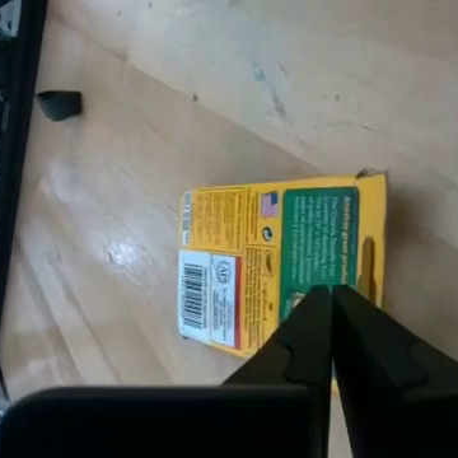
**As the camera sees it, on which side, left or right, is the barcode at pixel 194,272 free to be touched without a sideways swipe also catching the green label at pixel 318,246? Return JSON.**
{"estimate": "left"}

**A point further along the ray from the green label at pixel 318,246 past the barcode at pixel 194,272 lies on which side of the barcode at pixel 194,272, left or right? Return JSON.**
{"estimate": "left"}

